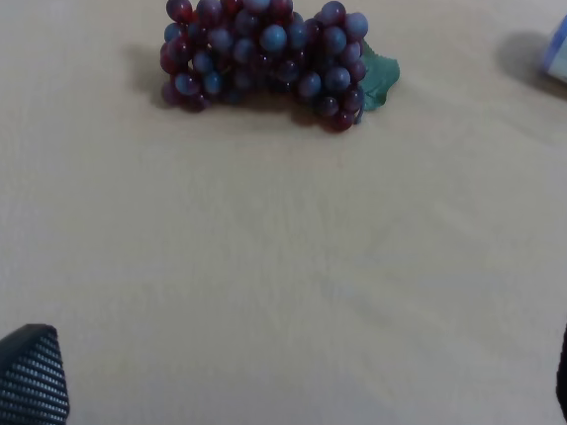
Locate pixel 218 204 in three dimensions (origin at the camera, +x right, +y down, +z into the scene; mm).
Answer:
(-45, -6, 415)

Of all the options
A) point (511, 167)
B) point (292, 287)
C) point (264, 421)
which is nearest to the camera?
point (264, 421)

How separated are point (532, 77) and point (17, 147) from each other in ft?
1.315

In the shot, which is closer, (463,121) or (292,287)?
(292,287)

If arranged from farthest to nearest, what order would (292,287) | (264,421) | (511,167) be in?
1. (511,167)
2. (292,287)
3. (264,421)

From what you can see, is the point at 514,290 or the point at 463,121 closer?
the point at 514,290

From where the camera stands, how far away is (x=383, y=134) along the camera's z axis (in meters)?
0.457

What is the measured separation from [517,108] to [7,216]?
382mm

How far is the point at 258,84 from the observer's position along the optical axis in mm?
446

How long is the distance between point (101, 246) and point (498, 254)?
26.2 centimetres

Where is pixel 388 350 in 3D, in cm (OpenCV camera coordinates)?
(6.4, 8.4, 36.5)

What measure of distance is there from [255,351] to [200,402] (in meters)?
0.043

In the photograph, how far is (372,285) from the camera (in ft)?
1.272

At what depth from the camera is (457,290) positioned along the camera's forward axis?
38.9 cm

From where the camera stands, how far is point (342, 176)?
43.4 centimetres

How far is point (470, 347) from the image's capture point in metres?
0.369

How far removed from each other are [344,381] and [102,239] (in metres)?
0.178

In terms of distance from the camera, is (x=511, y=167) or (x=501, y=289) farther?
(x=511, y=167)

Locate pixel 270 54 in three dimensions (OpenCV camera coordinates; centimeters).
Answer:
(-0.9, -10.6, 40.7)

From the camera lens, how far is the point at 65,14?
20.01 inches

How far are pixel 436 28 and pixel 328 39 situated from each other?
6.66 inches

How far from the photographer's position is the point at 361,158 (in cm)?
44.4

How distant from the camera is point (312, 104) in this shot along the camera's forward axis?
44.4cm
